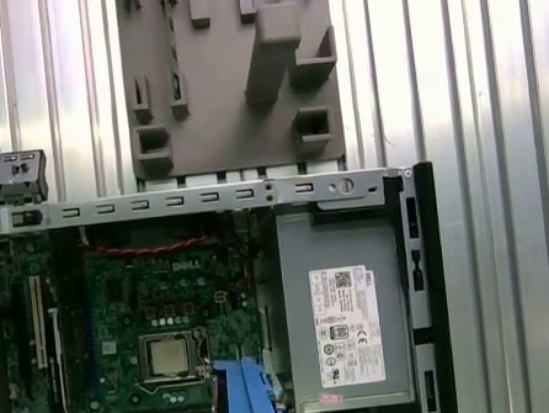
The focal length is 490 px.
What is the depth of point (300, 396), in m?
0.320
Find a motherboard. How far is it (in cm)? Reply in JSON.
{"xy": [116, 331], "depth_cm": 46.0}
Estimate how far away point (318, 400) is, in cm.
32.0
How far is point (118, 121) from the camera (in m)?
0.479
